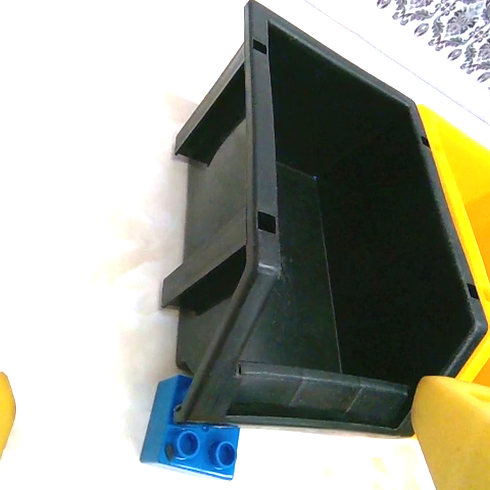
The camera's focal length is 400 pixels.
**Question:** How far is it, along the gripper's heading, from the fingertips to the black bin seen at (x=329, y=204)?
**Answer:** The black bin seen at (x=329, y=204) is 18.4 centimetres ahead.

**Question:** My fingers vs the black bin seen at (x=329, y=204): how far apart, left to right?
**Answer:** Just about 7.7 centimetres to the right.

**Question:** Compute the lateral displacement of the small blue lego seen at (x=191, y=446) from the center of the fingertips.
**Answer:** Looks like 0.8 centimetres to the left.

